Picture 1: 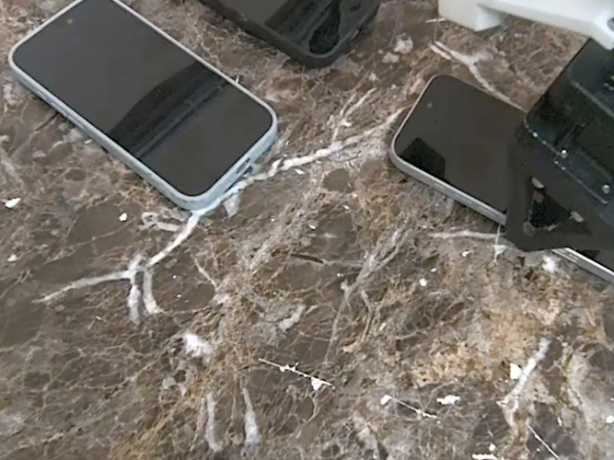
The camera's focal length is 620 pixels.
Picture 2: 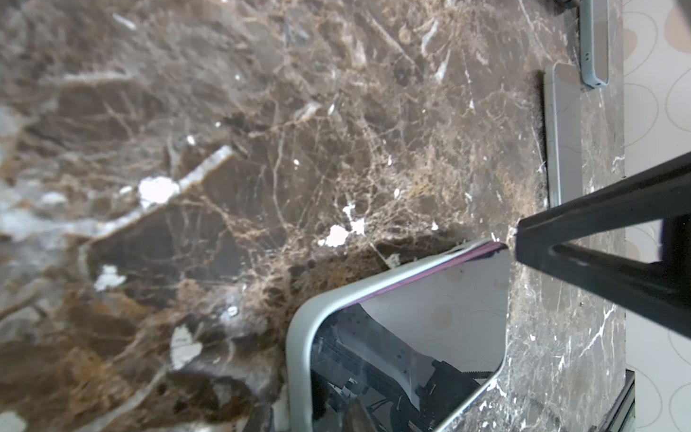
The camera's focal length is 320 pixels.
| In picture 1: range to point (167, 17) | 15.6 inches |
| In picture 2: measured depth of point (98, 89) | 2.7 inches |
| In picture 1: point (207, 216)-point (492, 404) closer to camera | point (492, 404) |
